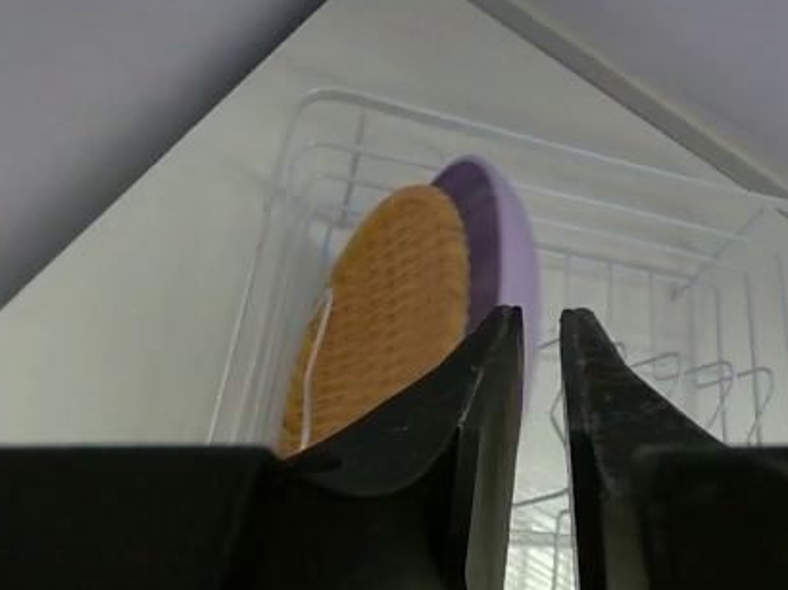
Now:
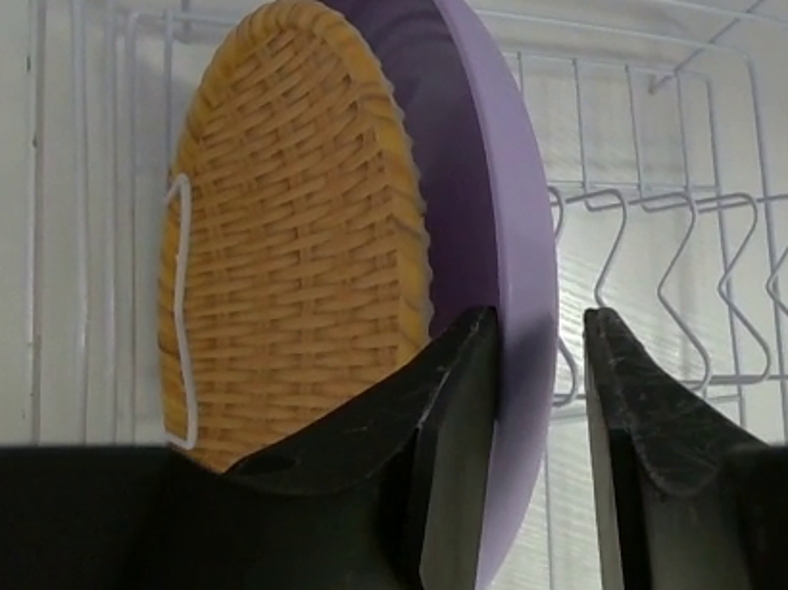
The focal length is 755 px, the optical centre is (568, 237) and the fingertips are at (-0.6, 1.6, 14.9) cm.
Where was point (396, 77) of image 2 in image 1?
[469, 231]
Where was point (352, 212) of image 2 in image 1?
[428, 317]
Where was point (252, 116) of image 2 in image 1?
[378, 261]
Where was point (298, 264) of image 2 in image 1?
[389, 355]
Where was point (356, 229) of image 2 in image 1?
[429, 329]
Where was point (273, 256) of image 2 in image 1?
[374, 352]
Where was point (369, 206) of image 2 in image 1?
[439, 312]
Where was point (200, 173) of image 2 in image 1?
[337, 303]
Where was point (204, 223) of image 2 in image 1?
[332, 337]
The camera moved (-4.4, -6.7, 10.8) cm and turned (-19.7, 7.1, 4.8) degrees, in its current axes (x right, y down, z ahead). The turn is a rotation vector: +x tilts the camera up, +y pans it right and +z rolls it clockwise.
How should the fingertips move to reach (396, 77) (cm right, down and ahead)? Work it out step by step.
In image 1: (469, 231)
Lens distortion: small
With the camera's turn undone = (469, 231) rotated by (19.7, -7.1, -4.8) degrees = (350, -30)
Disparity in y = -30 − 77 = -107 px
Pixels from centre = -30 − 237 = -267 px
Depth = (focal length × move down − pixels from centre × move ahead) / disparity = (755 × (-6.7) − (-267) × 10.8) / (-107) = (-5058.5 − (-2883.6)) / (-107) = -2174.9 / (-107) = 20.3 cm
Right of the camera = (x − centre x) × depth / focal length = (396 − 568) × 20.3 / 755 = -4.6 cm
Down from the camera = (y − centre y) × depth / focal length = (77 − 237) × 20.3 / 755 = -4.3 cm
Offset = (right, down, depth) − fingertips = (-4.6, -4.3, 20.3) − (-0.6, 1.6, 14.9) = (-4.0, -5.9, 5.4) cm
Would closing now pinch that exact spot? no
